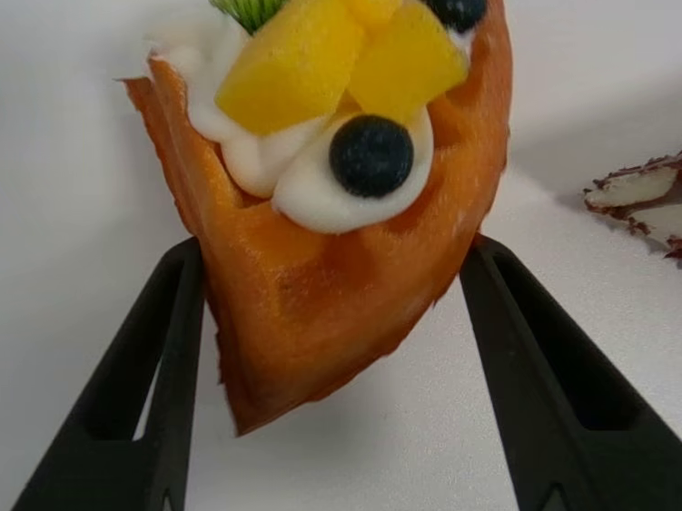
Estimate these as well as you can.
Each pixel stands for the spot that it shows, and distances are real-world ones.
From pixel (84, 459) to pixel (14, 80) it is 125 mm.
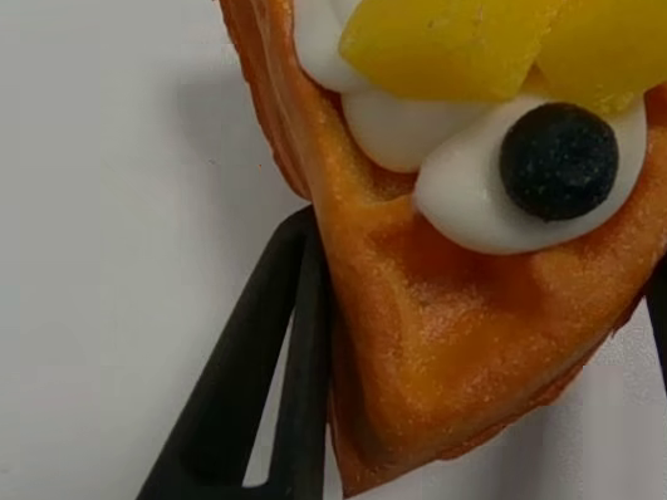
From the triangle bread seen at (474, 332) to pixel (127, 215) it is 81 mm.
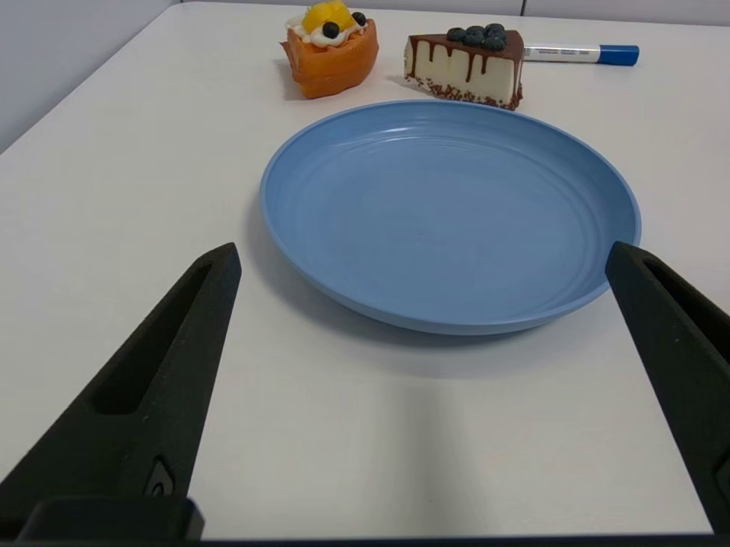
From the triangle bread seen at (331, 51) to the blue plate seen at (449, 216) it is 188 mm.
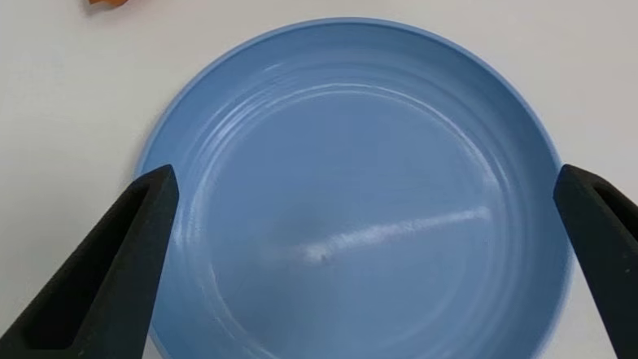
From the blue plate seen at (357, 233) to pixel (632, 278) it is 167 mm.
